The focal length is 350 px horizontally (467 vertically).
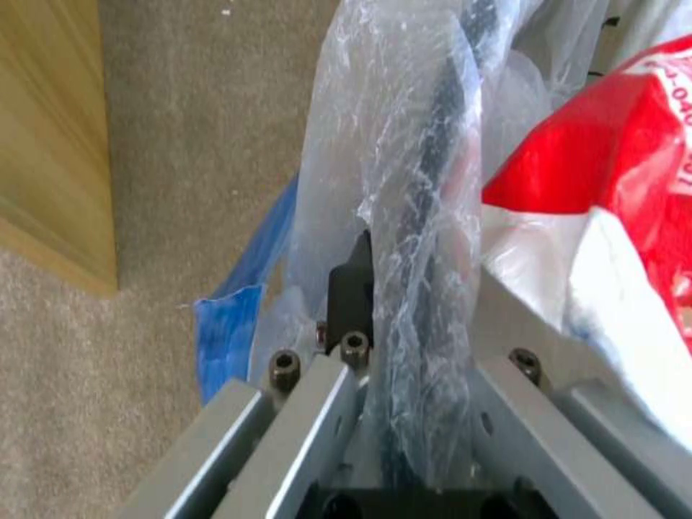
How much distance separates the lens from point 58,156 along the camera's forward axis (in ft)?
1.018

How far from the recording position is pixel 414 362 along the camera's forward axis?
0.099m

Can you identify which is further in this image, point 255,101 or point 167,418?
point 255,101

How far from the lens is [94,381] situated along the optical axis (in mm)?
382

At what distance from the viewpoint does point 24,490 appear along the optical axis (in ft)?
1.155

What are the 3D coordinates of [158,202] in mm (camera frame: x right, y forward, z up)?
(-230, 432, 55)

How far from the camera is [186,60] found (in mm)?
476

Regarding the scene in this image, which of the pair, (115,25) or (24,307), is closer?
(24,307)

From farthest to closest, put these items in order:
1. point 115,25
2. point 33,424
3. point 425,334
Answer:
1. point 115,25
2. point 33,424
3. point 425,334

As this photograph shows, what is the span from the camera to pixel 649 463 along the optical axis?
0.067 m

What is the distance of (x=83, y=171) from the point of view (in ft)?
1.172

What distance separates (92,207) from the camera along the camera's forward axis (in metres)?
0.371

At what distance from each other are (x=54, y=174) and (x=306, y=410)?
0.336m

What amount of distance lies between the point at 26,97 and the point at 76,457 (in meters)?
0.270

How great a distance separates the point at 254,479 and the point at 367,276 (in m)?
0.068

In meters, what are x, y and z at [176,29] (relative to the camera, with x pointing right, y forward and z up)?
(-0.234, 0.484, 0.242)

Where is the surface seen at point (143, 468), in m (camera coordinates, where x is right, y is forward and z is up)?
(-0.216, 0.373, -0.166)

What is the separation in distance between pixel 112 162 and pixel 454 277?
47.0 cm

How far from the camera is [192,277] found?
420 mm

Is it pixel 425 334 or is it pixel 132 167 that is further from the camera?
pixel 132 167

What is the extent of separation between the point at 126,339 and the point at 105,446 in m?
0.086

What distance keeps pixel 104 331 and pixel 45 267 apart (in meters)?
0.103

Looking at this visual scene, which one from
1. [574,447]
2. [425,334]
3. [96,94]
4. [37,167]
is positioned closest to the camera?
[574,447]
